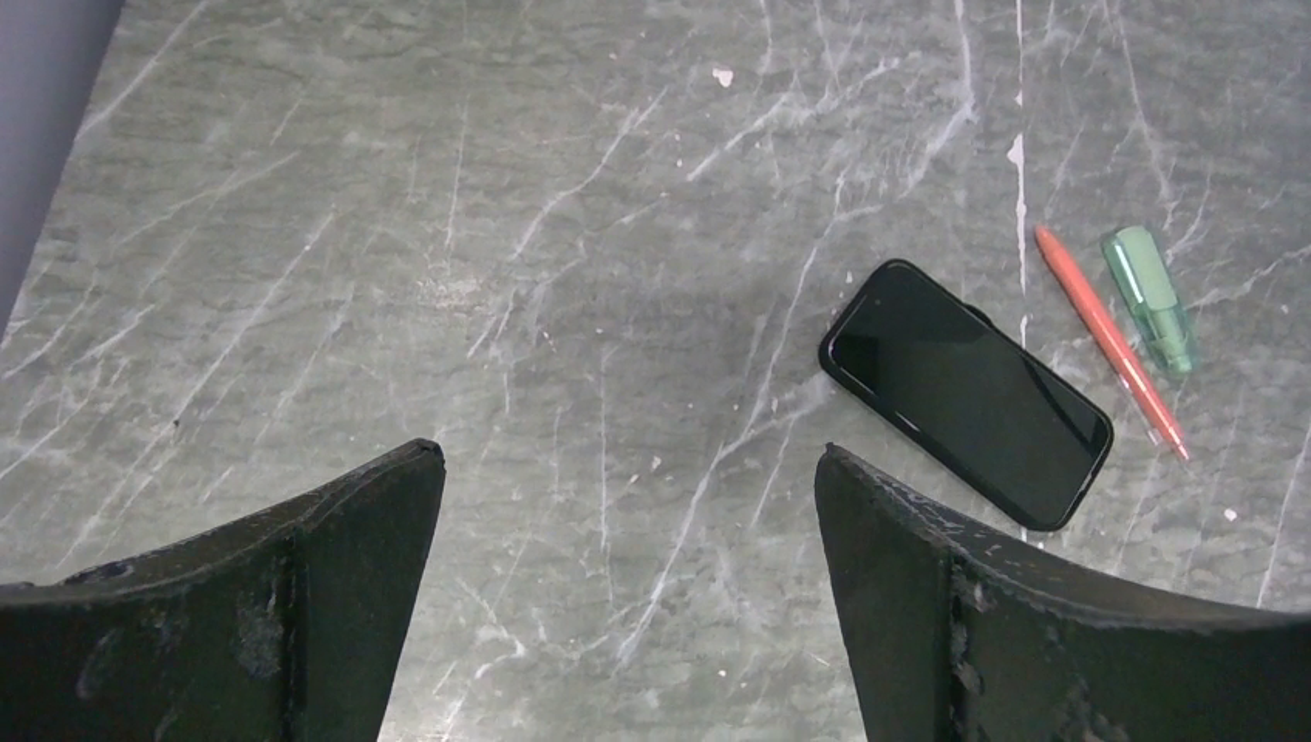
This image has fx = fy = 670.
how long is the thing, the green pen at (1130, 251)
In cm, please. Spell it out.

Nine centimetres.

Please estimate how far the orange pen at (1062, 263) lies from the phone case at (936, 449). In cm, please. Spell it out.

Thirteen centimetres.

Depth reading at the phone case in cm? Spell it out.

Thirty-three centimetres.

